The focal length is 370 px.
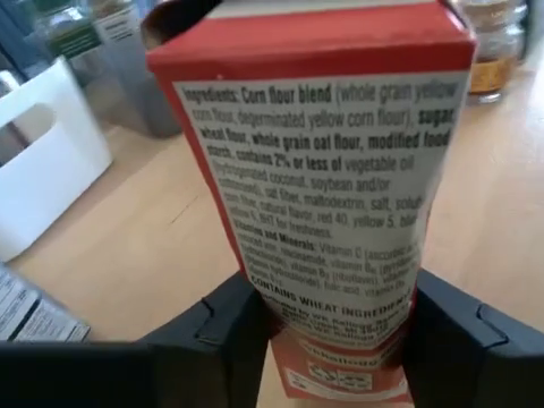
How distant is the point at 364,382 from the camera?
0.278 ft

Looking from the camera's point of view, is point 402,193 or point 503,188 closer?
point 402,193

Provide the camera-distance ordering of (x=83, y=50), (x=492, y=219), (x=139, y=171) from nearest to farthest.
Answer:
(x=492, y=219)
(x=139, y=171)
(x=83, y=50)

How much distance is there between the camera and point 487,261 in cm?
15.0

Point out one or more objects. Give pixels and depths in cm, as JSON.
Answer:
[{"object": "small red cereal box", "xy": [323, 170], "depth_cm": 4.9}]

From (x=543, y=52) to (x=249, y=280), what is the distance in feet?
0.98

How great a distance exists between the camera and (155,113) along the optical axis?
0.30 m

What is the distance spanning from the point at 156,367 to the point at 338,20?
0.04 meters

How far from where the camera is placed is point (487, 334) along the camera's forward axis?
0.193 feet

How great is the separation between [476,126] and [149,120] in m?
0.24

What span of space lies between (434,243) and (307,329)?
110 mm

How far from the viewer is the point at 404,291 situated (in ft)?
0.22

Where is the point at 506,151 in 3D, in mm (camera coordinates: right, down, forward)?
(130, -29, 195)

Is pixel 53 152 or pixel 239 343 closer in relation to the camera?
pixel 239 343

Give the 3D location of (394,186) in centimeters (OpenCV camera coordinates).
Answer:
(1.6, -0.2, 4.8)

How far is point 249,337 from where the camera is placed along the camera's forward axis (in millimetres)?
74

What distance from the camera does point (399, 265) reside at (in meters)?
0.06

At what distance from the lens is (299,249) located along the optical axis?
0.205 ft
